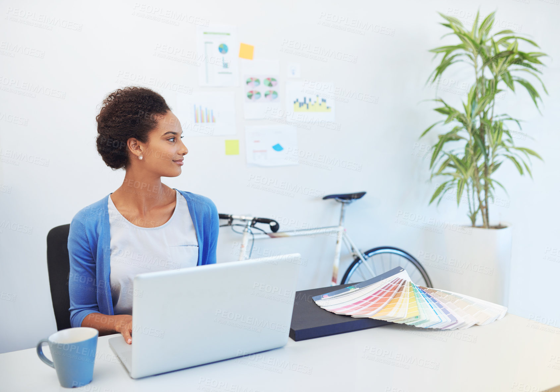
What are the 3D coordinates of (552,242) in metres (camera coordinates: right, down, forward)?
(2.07, 0.35, 3.34)

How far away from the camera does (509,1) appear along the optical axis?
3213 millimetres

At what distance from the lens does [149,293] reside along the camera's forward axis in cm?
78

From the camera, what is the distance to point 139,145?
1472 mm

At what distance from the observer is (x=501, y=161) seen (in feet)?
10.0

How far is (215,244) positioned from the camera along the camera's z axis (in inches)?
61.7

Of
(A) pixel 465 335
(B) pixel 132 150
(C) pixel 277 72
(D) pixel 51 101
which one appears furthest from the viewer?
(C) pixel 277 72

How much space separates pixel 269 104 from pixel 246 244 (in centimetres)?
83

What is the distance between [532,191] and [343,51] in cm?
185

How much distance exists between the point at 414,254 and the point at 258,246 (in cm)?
122

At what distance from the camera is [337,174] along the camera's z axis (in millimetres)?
2834

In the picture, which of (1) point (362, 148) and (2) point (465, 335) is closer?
(2) point (465, 335)

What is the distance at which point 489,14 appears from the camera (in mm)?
2617

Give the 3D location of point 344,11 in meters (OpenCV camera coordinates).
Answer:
(0.40, -1.15, 2.76)

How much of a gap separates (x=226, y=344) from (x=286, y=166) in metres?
1.86

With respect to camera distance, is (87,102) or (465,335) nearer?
(465,335)

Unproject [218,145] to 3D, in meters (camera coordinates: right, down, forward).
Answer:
(-0.35, -0.29, 2.52)

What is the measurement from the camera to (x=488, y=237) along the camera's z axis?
8.71 ft

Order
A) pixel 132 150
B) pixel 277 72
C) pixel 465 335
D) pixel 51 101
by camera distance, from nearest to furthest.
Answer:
1. pixel 465 335
2. pixel 132 150
3. pixel 51 101
4. pixel 277 72

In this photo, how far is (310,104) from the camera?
2.71m

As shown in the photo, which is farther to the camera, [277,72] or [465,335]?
[277,72]

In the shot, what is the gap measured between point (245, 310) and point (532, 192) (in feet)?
10.5

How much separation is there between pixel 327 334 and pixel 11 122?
191 cm
